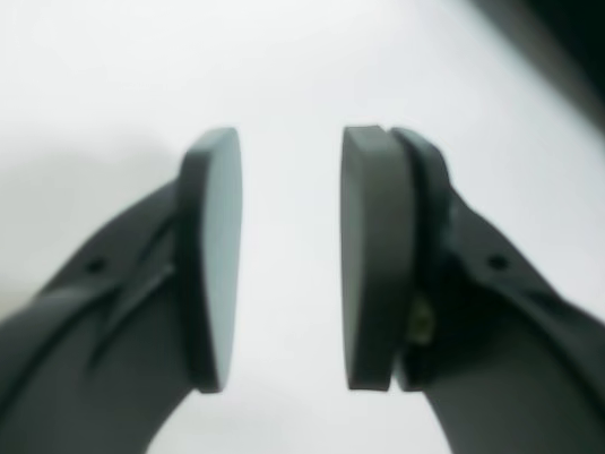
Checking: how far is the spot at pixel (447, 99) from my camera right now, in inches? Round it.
7in from the camera.
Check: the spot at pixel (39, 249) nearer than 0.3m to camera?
yes
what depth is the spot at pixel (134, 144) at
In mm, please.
Around 185mm.
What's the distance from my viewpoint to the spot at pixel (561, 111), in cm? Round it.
Looks like 19cm.
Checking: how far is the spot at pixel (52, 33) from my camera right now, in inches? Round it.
Around 7in.
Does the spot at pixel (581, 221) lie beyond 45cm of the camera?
no
